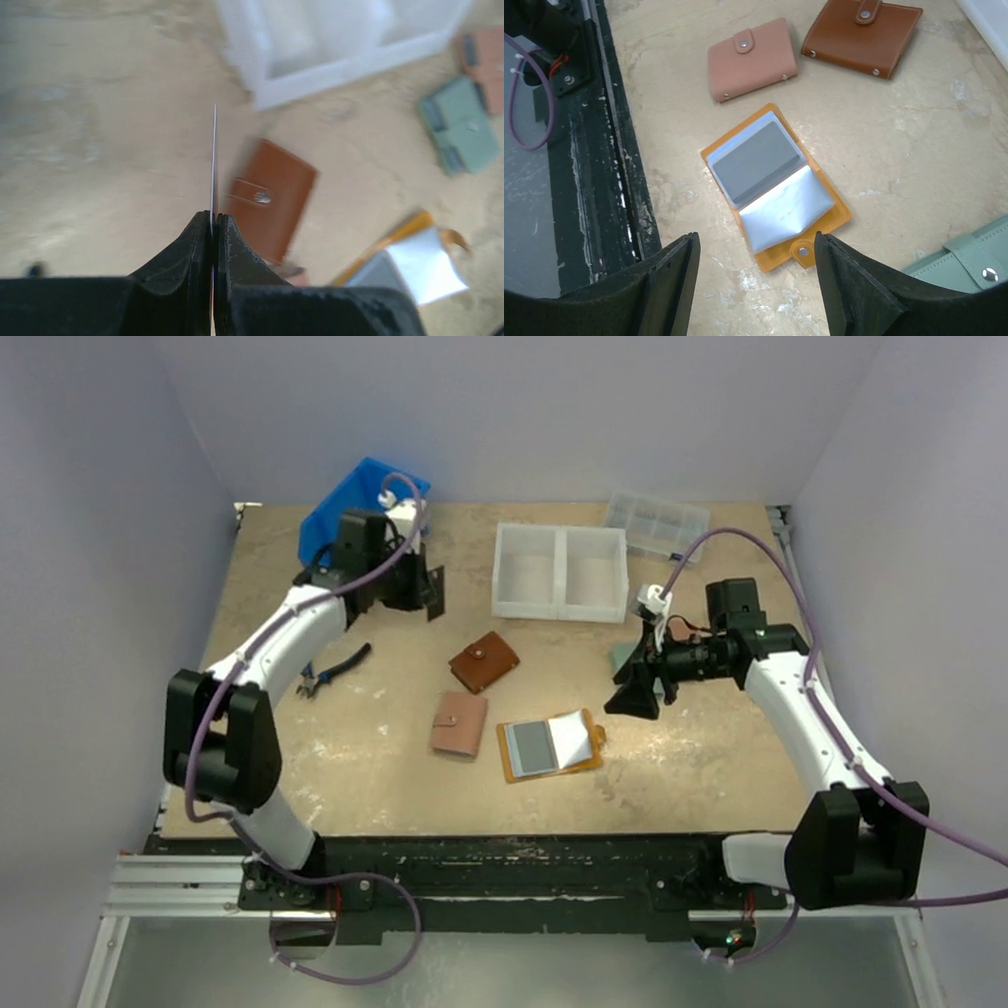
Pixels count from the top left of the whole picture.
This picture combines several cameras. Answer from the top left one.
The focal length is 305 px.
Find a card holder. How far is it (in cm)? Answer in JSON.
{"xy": [415, 255], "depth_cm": 34.8}
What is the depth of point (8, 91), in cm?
25.0
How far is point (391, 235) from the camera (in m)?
0.354
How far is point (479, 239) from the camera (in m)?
0.399
